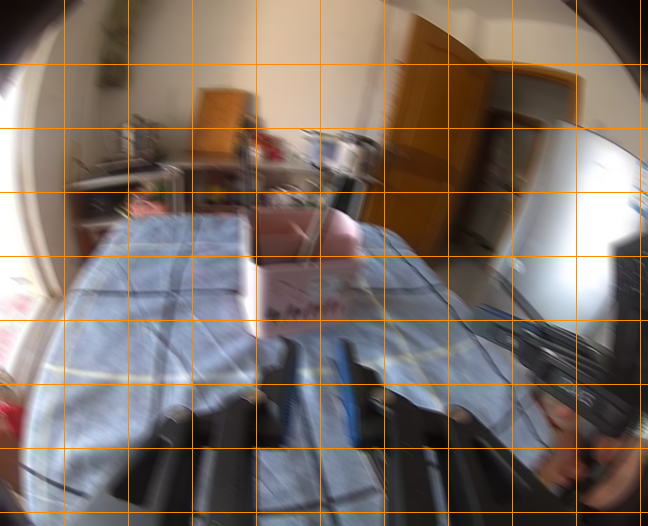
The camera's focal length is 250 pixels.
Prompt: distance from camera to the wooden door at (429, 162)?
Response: The camera is 144.4 cm from the wooden door at (429, 162).

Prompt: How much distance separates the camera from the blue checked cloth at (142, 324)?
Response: It's roughly 27.7 cm from the lens.

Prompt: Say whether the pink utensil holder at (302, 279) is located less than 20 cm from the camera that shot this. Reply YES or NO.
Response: NO

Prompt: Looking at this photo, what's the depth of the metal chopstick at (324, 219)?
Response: Estimated at 29.4 cm.

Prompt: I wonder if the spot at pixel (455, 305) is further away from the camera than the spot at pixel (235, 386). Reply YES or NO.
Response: YES

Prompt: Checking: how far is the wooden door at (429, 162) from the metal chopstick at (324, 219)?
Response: Just about 155.9 cm.

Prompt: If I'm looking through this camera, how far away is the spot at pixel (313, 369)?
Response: Depth: 29.3 cm.

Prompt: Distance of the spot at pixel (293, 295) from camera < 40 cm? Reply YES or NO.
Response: YES

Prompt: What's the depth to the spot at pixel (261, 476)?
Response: It's roughly 17.5 cm from the lens.

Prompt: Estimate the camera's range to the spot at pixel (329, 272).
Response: I'd estimate 30.0 cm.

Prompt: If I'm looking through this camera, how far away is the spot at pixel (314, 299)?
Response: I'd say 31.9 cm.

